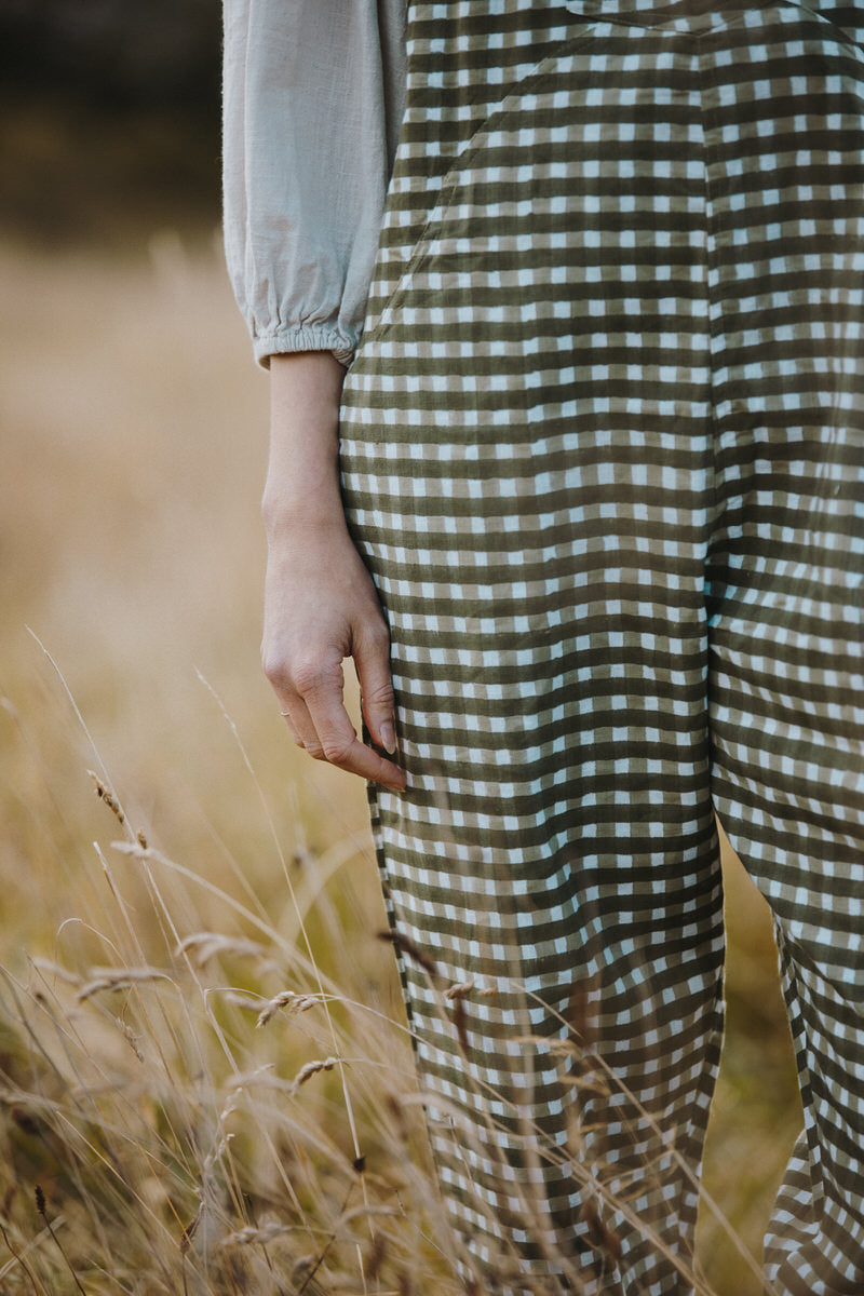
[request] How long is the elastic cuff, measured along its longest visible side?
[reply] approx. 3.1 inches
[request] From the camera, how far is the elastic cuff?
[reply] approx. 35.1 inches
